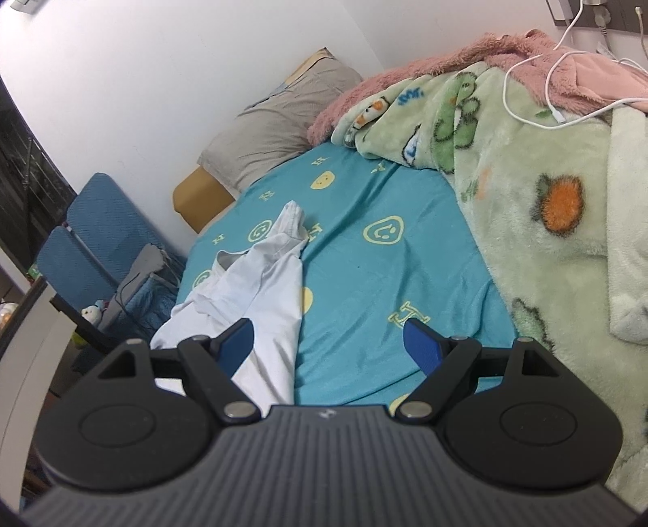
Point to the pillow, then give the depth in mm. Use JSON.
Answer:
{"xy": [279, 129], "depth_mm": 1011}

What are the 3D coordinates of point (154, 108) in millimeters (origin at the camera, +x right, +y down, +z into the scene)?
(-756, -618, 1039)

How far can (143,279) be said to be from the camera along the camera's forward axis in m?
1.018

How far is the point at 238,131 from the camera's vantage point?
102.8 cm

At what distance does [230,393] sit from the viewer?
6.2 cm

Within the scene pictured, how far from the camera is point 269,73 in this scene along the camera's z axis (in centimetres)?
110.2

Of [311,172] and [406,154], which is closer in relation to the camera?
[406,154]

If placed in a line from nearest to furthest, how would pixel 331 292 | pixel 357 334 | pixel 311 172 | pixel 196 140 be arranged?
pixel 357 334 → pixel 331 292 → pixel 311 172 → pixel 196 140

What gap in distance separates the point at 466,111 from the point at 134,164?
1340 mm

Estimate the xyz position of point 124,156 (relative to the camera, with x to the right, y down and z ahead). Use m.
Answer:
(-0.935, -0.429, 1.097)

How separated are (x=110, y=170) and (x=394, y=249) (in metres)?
1.358

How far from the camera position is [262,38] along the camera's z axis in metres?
1.020

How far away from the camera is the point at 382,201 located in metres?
0.561

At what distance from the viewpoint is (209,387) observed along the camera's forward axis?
0.205 feet

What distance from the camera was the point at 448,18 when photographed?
2.002 ft

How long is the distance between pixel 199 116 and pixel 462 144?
3.680ft

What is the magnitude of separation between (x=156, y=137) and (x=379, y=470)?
4.641 ft

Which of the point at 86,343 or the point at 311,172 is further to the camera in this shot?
the point at 86,343
